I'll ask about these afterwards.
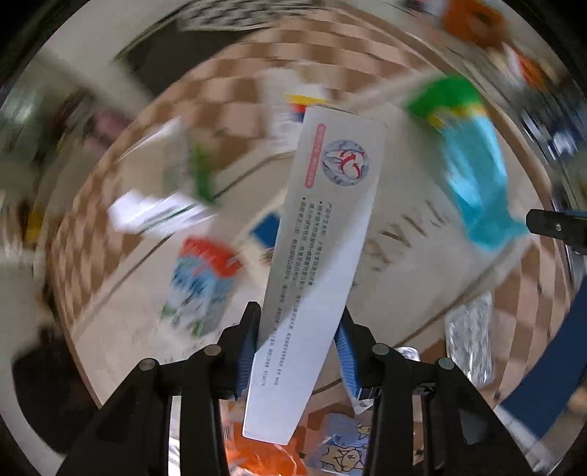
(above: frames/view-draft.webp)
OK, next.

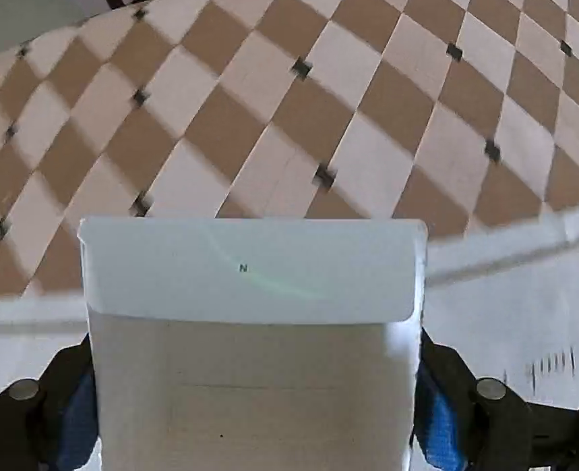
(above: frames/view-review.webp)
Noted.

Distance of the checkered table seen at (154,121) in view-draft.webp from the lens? 28.3 cm.
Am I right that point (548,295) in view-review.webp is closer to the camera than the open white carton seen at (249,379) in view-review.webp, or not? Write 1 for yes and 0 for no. 0
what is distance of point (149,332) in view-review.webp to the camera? 8.4 cm.
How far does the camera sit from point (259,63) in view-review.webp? 27.2 cm.
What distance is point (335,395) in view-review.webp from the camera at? 8.5 cm.
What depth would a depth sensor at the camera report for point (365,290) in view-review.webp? 8.4 cm.
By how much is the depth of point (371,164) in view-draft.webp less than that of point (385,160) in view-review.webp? 16.4 cm.
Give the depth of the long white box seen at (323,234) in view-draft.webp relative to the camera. 9.4 cm.
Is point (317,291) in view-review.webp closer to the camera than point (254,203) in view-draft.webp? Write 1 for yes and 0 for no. 1
